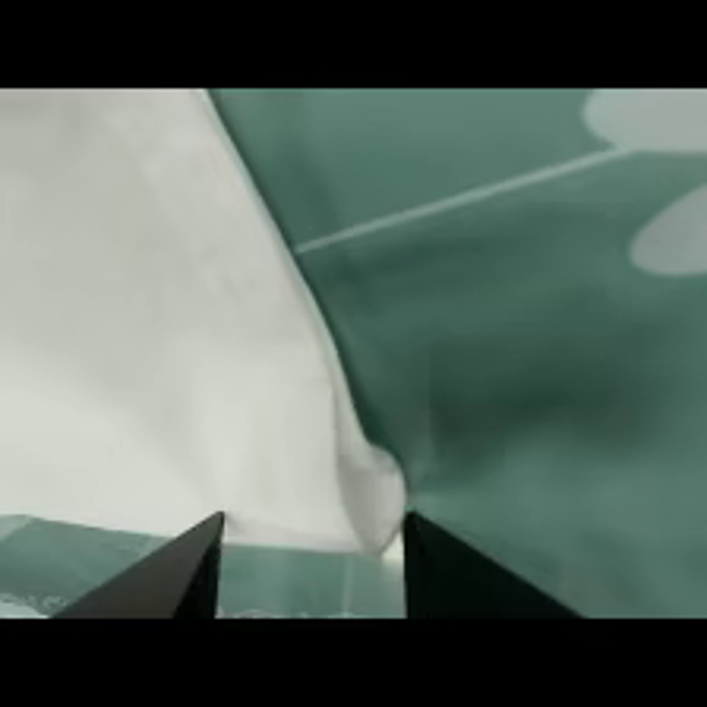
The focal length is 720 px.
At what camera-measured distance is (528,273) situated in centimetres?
13.4

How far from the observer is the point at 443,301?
5.75 inches

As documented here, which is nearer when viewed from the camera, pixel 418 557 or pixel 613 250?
pixel 613 250

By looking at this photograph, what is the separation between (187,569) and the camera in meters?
0.15

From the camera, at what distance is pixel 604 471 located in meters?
0.16

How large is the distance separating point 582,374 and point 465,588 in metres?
0.05

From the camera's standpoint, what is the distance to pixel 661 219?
4.65 inches

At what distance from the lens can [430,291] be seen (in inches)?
5.73

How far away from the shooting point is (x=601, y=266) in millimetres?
128

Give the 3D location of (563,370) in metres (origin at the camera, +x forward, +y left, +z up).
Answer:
(0.147, -0.052, 0.004)

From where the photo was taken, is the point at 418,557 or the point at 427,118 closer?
the point at 427,118

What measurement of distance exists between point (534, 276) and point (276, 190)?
52 millimetres

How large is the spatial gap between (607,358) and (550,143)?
0.149ft

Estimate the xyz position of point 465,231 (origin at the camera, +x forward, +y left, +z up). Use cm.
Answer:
(13.3, -2.9, 3.0)

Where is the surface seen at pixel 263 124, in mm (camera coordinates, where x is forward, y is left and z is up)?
(133, 8, 49)

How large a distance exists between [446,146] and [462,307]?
3.4cm

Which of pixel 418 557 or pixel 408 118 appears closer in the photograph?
pixel 408 118

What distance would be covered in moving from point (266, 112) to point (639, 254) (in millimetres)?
70

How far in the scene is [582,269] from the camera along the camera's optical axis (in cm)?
13.0

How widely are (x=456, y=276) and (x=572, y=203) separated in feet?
0.09

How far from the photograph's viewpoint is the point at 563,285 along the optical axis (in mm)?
133
